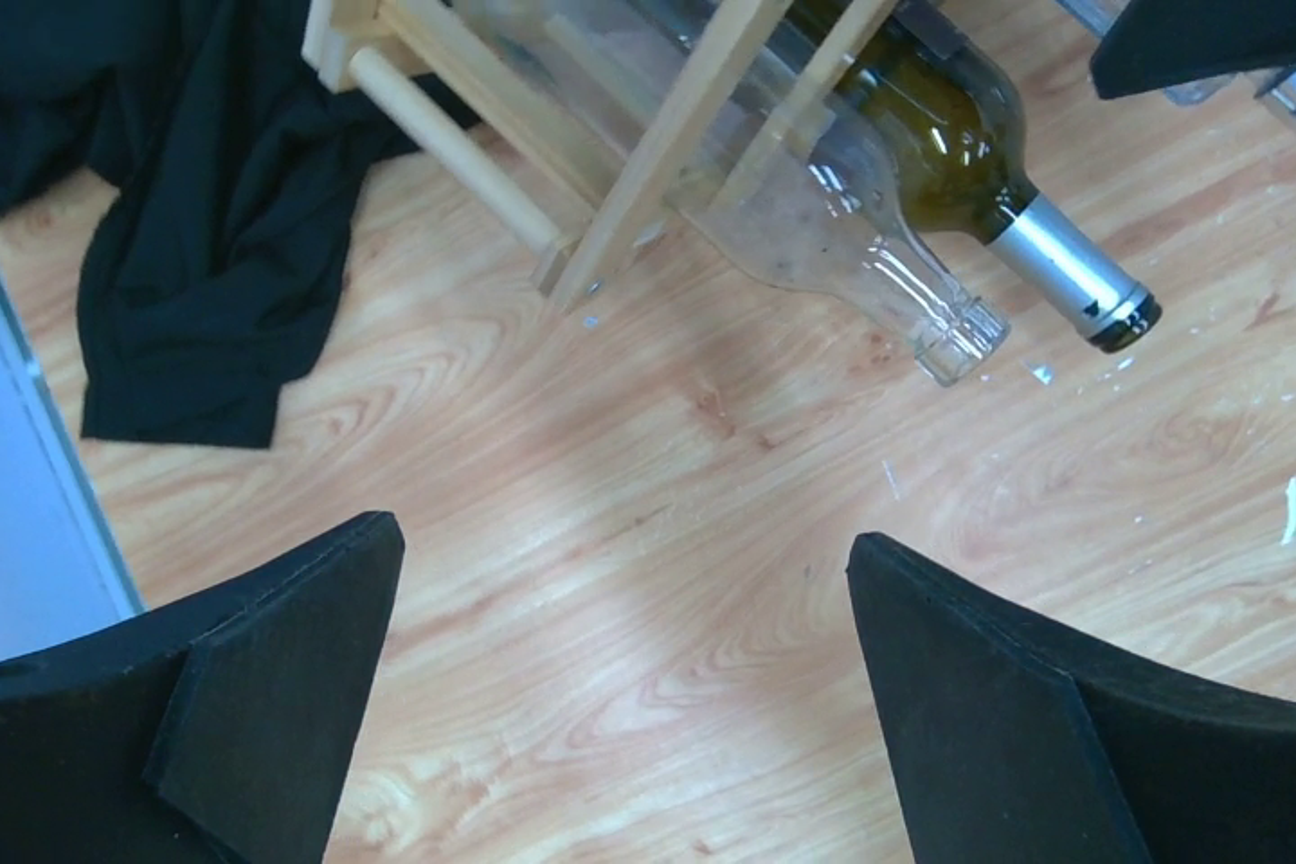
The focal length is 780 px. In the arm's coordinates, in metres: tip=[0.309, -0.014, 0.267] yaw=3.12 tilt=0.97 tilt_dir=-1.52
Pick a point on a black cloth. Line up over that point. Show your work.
Black cloth: at (9, 90)
Going straight down, the gripper lands at: (678, 523)
Offset right in the image ≈ -0.303 m
Offset up in the image ≈ 0.192 m
Image right, in the arm's axes = (cos(yaw), sin(yaw)) = (cos(3.12), sin(3.12)) = (-1.000, 0.022)
Image up, in the arm's axes = (-sin(yaw), cos(yaw)) = (-0.022, -1.000)
Move = offset right * image right + offset up * image up = -0.303 * (-1.000, 0.022) + 0.192 * (-0.022, -1.000) = (0.299, -0.199) m
Target = tip + move = (0.309, -0.014) + (0.299, -0.199) = (0.608, -0.213) m
Distance to move = sqrt(0.299^2 + (-0.199)^2) = 0.359 m
Lined up already (within 0.02 m)? 0.359 >= 0.02, so no
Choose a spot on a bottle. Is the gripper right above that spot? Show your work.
Bottle: at (810, 229)
Going straight down, the gripper lands at: (678, 523)
Offset right in the image ≈ 0.048 m
Offset up in the image ≈ 0.096 m
Image right, in the arm's axes = (cos(yaw), sin(yaw)) = (cos(3.12), sin(3.12)) = (-1.000, 0.022)
Image up, in the arm's axes = (-sin(yaw), cos(yaw)) = (-0.022, -1.000)
Move = offset right * image right + offset up * image up = 0.048 * (-1.000, 0.022) + 0.096 * (-0.022, -1.000) = (-0.050, -0.095) m
Target = tip + move = (0.309, -0.014) + (-0.050, -0.095) = (0.259, -0.109) m
Distance to move = sqrt((-0.050)^2 + (-0.095)^2) = 0.107 m
Lined up (within 0.02 m)? 0.107 >= 0.02, so no
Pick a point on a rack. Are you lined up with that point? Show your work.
Rack: at (375, 40)
Going straight down, the gripper lands at: (678, 523)
Offset right in the image ≈ -0.095 m
Offset up in the image ≈ 0.161 m
Image right, in the arm's axes = (cos(yaw), sin(yaw)) = (cos(3.12), sin(3.12)) = (-1.000, 0.022)
Image up, in the arm's axes = (-sin(yaw), cos(yaw)) = (-0.022, -1.000)
Move = offset right * image right + offset up * image up = -0.095 * (-1.000, 0.022) + 0.161 * (-0.022, -1.000) = (0.091, -0.163) m
Target = tip + move = (0.309, -0.014) + (0.091, -0.163) = (0.400, -0.177) m
Distance to move = sqrt(0.091^2 + (-0.163)^2) = 0.187 m
Lined up (within 0.02 m)? 0.187 >= 0.02, so no
